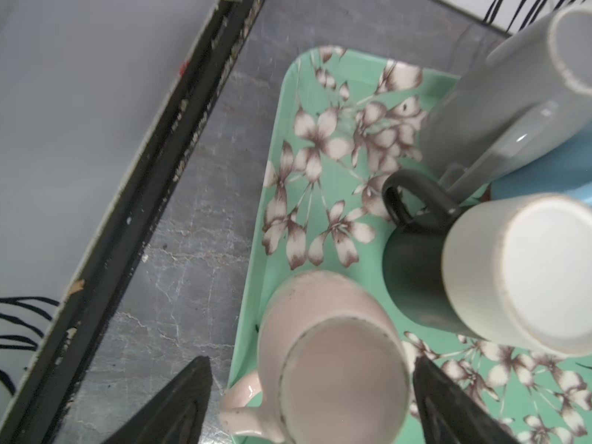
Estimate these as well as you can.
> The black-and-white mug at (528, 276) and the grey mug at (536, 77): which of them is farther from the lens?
Farther: the grey mug
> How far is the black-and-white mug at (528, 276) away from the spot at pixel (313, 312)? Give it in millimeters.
The distance is about 95 mm.
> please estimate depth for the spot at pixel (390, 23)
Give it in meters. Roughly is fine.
It's about 0.24 m away.
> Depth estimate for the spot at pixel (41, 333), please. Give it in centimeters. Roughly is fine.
Depth: 23 cm.
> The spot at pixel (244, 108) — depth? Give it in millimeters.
Looks like 221 mm.
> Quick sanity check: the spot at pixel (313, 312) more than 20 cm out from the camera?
No.
